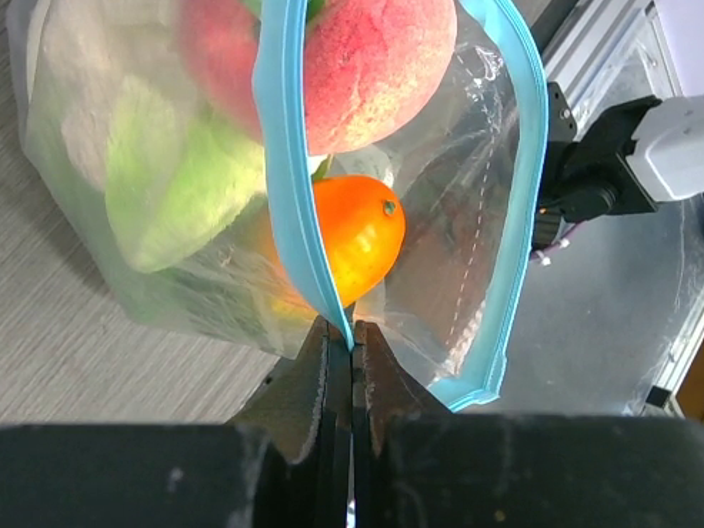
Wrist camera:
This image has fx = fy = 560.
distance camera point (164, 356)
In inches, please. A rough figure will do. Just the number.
14
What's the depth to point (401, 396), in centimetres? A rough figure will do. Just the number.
9
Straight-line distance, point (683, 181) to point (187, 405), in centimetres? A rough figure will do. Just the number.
38
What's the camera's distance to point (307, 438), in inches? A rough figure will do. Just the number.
3
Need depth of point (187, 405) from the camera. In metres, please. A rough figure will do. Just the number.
0.38
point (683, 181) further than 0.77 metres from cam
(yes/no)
No
